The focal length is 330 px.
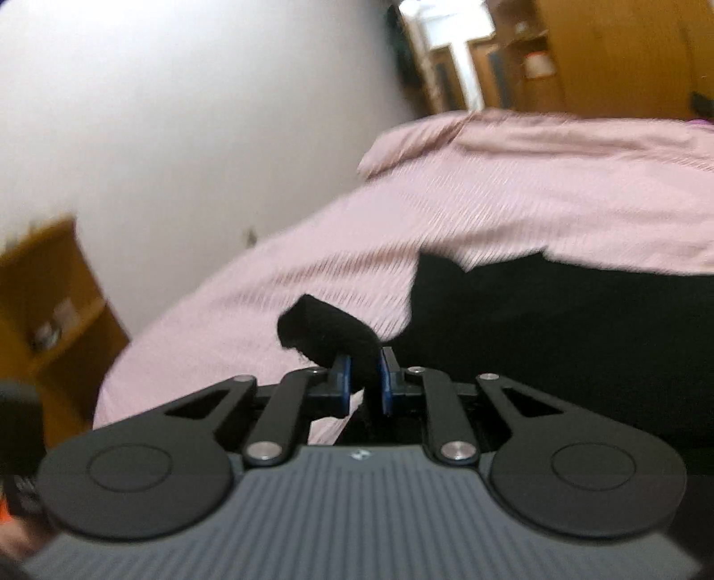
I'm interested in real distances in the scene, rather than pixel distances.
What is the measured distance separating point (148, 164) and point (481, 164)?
1377 mm

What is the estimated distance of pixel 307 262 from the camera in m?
0.51

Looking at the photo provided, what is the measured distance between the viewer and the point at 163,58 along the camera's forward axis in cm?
113.1

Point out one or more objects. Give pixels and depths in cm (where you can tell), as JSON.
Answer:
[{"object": "white wall", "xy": [187, 116], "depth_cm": 132.4}, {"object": "black garment", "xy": [330, 335]}]

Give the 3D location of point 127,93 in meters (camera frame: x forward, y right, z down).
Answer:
(1.046, -1.074, -0.859)

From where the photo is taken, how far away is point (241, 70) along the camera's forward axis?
150.5 cm

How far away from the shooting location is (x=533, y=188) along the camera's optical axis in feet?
1.81

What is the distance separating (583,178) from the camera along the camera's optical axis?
533mm

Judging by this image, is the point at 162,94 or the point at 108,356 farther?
the point at 162,94

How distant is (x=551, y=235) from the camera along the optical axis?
38.3cm

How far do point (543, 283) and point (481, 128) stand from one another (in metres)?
0.81

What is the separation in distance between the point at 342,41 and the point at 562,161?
86.36 inches

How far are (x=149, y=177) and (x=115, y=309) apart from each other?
611mm

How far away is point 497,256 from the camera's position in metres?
0.38

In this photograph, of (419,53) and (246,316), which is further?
(419,53)

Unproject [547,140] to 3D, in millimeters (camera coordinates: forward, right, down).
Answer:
(769, 523, -398)

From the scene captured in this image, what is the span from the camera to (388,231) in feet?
1.81

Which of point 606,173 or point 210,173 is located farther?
point 210,173
